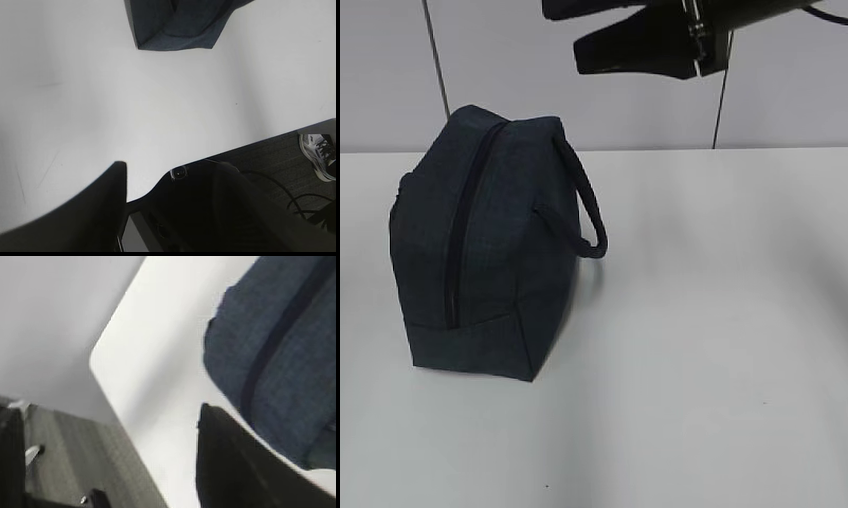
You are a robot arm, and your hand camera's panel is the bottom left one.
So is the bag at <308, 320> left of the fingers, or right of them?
From what I can see, right.

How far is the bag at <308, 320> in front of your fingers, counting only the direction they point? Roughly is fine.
13 cm more.

